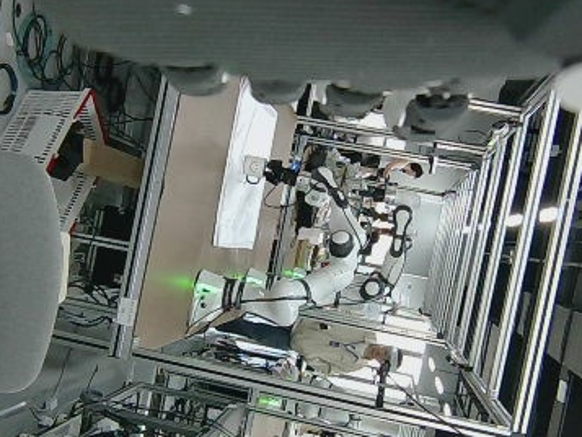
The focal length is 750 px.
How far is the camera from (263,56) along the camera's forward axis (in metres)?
0.12

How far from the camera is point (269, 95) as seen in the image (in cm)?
18.7

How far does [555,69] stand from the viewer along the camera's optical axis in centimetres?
11.1

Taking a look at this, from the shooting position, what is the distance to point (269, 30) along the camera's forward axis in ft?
0.37

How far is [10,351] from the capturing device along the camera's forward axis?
1.20 meters

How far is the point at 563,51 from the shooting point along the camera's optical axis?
0.325ft

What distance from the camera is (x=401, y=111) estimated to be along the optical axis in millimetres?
197

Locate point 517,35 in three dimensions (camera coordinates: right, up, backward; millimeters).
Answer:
(29, 24, -100)

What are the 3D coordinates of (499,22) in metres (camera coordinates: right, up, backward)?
(0.028, 0.027, -0.105)

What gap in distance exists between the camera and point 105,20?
4.51 inches

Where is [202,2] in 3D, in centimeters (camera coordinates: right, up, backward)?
(-1.2, 3.0, -10.7)

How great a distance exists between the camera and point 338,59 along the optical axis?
11.8 centimetres
